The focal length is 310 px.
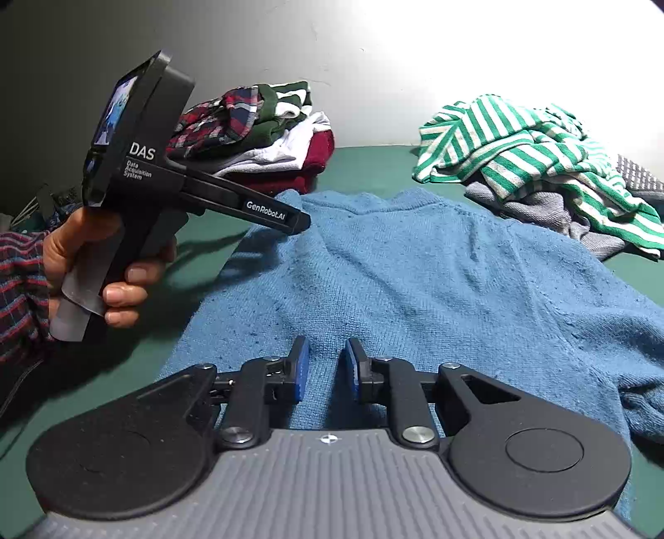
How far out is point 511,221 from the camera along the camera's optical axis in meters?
0.246

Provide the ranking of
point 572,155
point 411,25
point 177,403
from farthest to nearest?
point 411,25 → point 572,155 → point 177,403

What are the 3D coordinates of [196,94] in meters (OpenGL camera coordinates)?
(-0.268, 0.348, -0.508)

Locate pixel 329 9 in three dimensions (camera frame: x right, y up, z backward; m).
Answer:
(0.000, 0.423, -0.373)

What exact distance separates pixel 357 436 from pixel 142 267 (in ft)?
0.603

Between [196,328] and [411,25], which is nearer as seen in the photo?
[196,328]

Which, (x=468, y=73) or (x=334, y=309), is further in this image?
(x=468, y=73)

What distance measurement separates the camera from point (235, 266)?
0.234 meters

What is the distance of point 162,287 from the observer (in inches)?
10.31

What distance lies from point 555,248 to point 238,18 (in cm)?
59.1

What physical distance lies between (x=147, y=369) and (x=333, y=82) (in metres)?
0.493

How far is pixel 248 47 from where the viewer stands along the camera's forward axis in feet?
1.434

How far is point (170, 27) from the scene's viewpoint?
415 mm

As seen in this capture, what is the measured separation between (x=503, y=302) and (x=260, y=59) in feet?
1.749

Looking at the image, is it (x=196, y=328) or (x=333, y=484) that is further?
(x=196, y=328)

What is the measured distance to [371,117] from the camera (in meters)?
0.483

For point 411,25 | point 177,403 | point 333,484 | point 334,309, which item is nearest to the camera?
point 333,484

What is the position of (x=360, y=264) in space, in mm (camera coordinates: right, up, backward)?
(24, 3, -238)

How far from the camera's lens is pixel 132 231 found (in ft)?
0.547

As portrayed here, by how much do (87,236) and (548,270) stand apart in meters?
0.329

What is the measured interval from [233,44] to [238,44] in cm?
1.1

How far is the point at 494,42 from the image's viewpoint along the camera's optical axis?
34.3 cm

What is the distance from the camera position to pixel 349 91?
46.1cm
